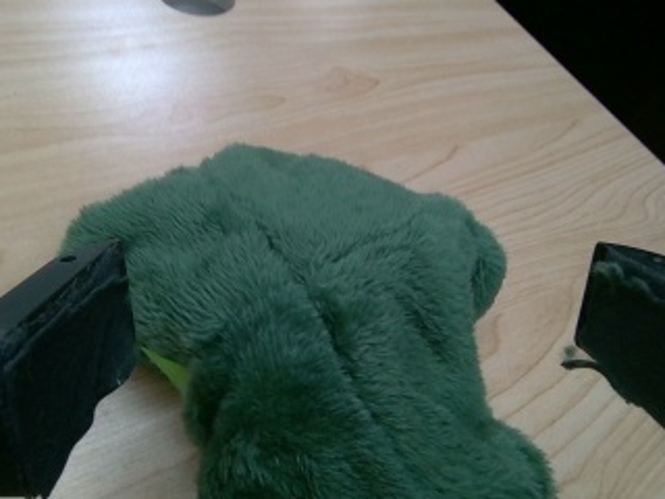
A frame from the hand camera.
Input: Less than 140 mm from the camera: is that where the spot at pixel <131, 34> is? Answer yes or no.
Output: no
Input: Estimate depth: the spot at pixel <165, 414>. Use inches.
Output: 5.9 in
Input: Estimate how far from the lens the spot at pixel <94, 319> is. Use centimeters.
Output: 7.3 cm
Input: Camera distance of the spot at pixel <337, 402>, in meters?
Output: 0.098 m
